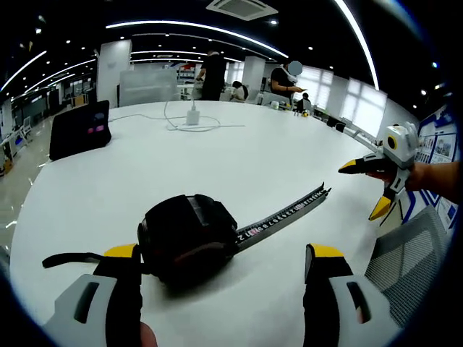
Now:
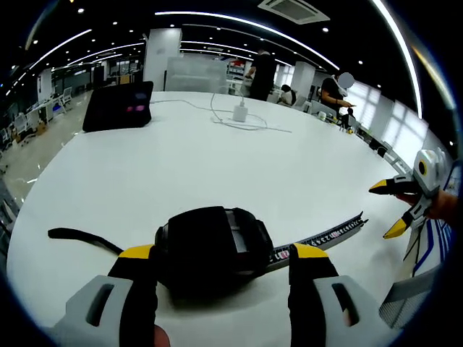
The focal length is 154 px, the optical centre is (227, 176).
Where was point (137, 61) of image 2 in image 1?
[89, 79]
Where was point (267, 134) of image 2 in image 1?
[221, 131]
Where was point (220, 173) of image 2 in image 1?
[182, 174]
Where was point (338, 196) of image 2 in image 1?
[298, 175]
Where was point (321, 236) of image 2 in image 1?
[286, 210]
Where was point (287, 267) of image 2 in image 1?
[259, 243]
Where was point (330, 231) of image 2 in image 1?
[294, 204]
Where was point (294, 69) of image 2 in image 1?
[244, 64]
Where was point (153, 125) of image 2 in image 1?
[114, 143]
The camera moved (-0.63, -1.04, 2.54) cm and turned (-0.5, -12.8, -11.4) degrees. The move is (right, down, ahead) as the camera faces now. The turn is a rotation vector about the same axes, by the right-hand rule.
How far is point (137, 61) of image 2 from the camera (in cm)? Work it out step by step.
In image 1: (89, 79)
Lens distortion: too large to triangulate
Depth: about 306.9 cm
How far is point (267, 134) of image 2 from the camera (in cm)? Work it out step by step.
In image 1: (221, 131)
Lens distortion: small
Corrected for the turn = (221, 131) rotated by (0.5, 12.8, 11.4) degrees = (265, 132)
Parallax in x = 265 - 267 = -2 px, too small to triangulate
Depth: about 46.4 cm
